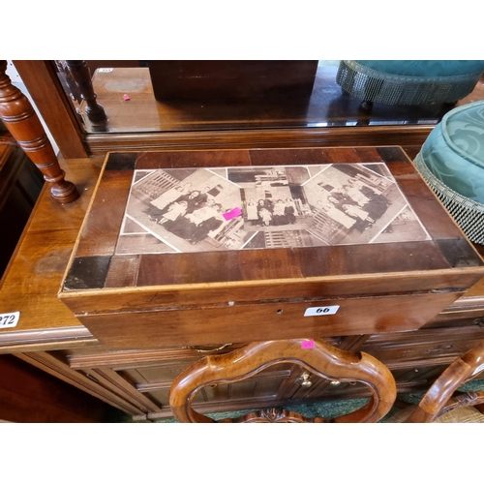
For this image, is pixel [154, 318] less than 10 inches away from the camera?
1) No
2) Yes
1)

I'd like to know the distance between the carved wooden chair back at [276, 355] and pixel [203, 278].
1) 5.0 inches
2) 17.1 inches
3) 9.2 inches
3)

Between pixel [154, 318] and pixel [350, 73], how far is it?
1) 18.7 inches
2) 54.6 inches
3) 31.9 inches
3)

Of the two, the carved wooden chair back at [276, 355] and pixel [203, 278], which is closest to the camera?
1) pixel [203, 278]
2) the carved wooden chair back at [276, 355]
1)

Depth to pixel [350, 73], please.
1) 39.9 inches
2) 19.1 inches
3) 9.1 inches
1)

